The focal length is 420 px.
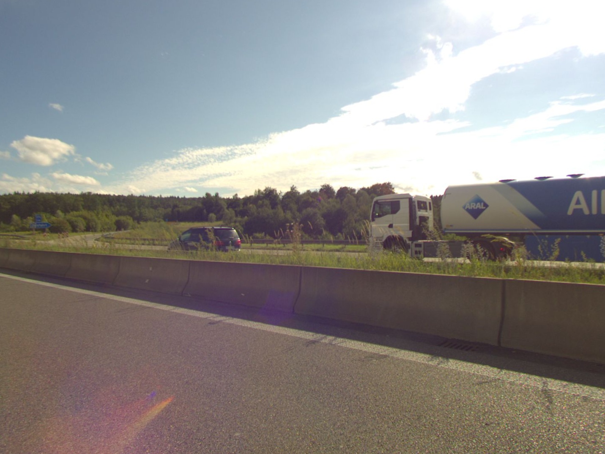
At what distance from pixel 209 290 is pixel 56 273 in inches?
344

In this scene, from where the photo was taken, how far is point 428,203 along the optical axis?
17.9 meters

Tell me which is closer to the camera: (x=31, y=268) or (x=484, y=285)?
(x=484, y=285)

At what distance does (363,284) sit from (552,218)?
1119cm

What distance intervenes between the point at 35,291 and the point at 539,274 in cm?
1173

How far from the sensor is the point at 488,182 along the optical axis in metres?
17.3

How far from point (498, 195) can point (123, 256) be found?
44.3 ft

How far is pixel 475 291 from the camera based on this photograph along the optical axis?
19.3ft

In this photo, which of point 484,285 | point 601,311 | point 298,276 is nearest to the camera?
point 601,311

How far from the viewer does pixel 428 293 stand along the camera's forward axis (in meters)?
6.31

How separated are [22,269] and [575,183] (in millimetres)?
21382

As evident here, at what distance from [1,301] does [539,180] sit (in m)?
17.1

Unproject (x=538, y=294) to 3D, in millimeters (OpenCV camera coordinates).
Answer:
(2993, 835, 5458)

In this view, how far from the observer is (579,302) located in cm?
511

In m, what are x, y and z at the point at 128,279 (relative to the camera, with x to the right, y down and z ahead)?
(-4.93, 1.43, 11.76)

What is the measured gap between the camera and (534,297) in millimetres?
5429

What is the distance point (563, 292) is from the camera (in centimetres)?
523

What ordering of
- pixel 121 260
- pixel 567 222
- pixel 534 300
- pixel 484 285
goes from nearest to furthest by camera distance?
pixel 534 300 < pixel 484 285 < pixel 121 260 < pixel 567 222

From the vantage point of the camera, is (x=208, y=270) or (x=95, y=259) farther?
(x=95, y=259)

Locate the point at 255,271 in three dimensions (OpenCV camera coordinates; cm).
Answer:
(-97, 88, 865)

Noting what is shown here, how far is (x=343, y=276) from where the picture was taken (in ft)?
23.8

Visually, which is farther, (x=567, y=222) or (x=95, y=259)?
(x=567, y=222)

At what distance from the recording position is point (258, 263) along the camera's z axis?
356 inches
